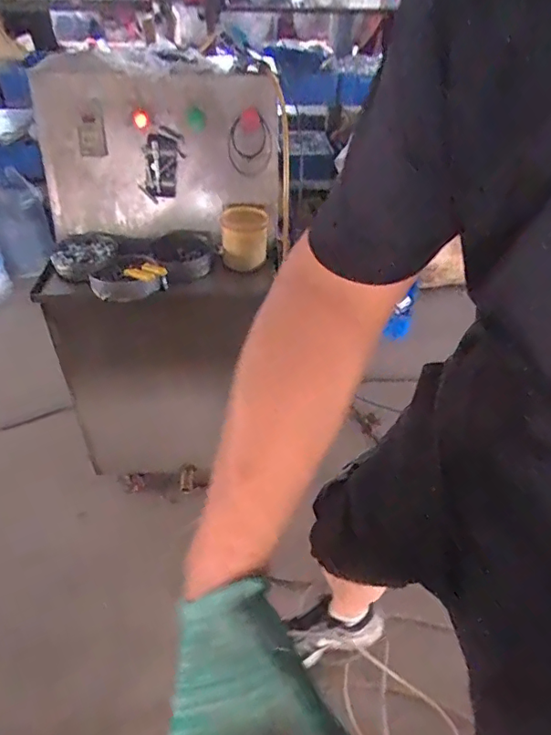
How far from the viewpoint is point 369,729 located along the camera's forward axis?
1049mm

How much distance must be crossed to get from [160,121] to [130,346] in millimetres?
498

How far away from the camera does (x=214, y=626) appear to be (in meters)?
0.29

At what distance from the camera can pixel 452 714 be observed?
43.13 inches

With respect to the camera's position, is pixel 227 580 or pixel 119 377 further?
pixel 119 377

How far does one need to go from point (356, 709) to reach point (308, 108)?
2.62 metres

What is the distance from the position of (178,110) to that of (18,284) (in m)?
1.77

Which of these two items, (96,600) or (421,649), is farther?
(96,600)

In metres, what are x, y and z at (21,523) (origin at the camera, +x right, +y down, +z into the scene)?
(-0.783, 0.482, 1.563)

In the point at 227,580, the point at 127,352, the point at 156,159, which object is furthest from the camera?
the point at 127,352

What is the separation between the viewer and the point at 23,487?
5.436ft

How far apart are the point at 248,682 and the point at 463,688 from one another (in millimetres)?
1078

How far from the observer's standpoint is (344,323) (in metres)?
0.36

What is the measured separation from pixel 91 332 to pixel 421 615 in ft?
3.32

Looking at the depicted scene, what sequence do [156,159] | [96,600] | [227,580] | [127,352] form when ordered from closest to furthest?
[227,580]
[156,159]
[127,352]
[96,600]

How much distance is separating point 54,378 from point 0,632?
2.953 feet

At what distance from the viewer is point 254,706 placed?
0.27 m

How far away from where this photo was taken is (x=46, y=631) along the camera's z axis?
133.9 centimetres

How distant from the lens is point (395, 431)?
621 millimetres

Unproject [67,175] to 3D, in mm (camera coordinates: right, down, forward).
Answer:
(-446, -413, 1089)

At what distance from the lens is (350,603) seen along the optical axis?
3.598 ft

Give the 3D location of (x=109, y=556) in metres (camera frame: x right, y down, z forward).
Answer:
(-0.500, 0.568, 1.522)

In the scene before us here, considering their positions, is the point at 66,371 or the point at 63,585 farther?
the point at 63,585
